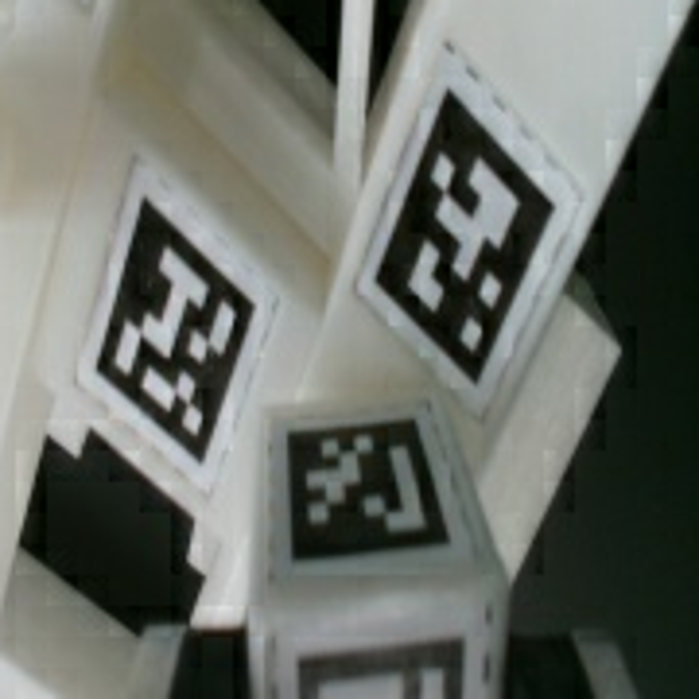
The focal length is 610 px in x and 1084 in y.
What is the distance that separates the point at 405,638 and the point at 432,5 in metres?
0.05

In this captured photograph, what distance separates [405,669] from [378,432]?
0.84 inches

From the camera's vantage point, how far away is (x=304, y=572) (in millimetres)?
71

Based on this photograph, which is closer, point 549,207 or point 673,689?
point 549,207

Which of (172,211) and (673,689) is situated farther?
(673,689)

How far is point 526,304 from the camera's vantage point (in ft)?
0.33

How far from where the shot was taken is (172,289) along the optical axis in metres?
0.10

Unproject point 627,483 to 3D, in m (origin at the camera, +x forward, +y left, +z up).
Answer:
(0.216, -0.096, -0.026)

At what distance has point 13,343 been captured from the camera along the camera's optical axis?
0.10 meters

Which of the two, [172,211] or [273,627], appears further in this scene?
[172,211]

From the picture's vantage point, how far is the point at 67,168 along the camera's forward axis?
0.10 metres

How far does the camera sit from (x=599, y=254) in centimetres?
19.7

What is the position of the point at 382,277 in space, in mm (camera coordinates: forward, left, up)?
(101, -5, 7)

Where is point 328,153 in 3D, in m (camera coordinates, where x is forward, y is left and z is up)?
(0.105, 0.004, 0.019)

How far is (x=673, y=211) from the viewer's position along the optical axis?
195 mm

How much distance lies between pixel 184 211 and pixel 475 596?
2.24 inches

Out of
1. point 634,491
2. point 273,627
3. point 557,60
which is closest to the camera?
point 273,627

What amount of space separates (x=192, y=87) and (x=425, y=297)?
0.04 metres

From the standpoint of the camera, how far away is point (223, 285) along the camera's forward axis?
101mm

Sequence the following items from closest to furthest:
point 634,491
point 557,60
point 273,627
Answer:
point 273,627 < point 557,60 < point 634,491

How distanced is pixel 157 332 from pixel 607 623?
188 millimetres

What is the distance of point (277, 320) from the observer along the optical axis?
10.3 centimetres
